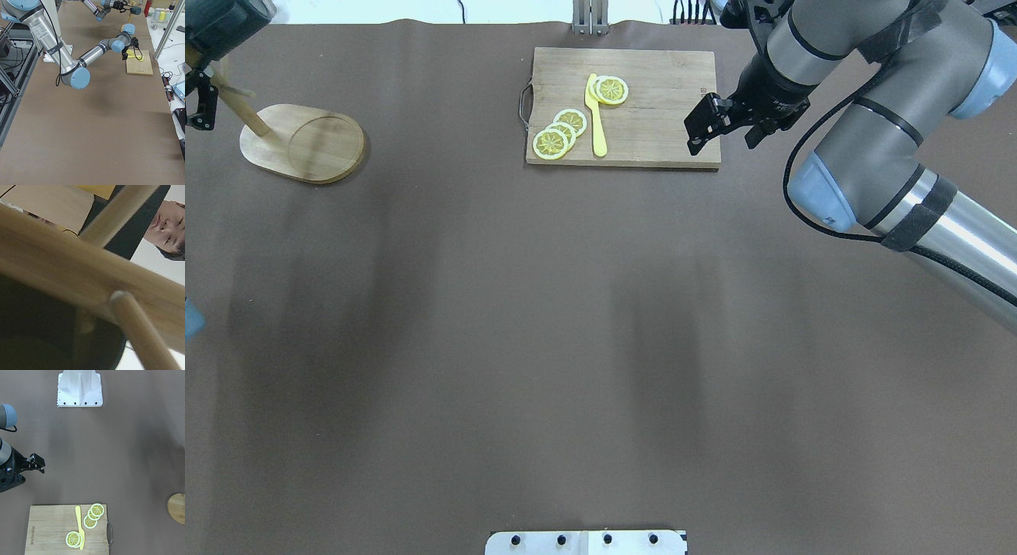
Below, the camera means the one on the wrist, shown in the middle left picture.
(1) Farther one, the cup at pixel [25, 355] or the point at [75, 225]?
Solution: The point at [75, 225]
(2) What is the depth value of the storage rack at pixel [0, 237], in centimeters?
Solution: 13.4 centimeters
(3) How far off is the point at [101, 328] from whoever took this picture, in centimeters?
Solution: 16.8 centimeters
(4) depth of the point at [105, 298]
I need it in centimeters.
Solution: 14.3 centimeters
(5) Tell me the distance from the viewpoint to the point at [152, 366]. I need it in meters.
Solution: 0.118 meters
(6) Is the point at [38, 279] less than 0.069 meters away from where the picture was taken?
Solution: No
